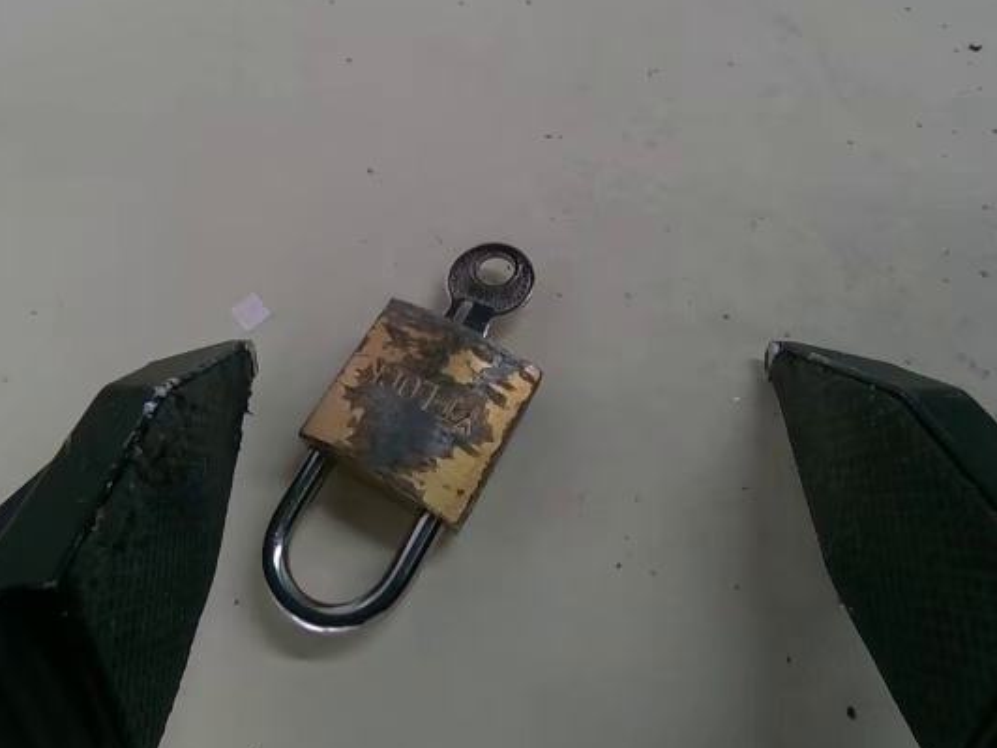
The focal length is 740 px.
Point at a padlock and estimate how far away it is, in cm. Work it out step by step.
Pixel: (418, 415)
Edges: (289, 615), (526, 259)
Apparent span = sqrt((526 - 289)^2 + (615 - 259)^2) = 428 px
Physical span: about 5.9 cm
Distance = focal length * physical span / apparent span = 740 * 5.9 / 428 = 10.2 cm
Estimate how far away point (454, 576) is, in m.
0.10
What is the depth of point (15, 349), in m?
0.12
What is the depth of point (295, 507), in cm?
9.6
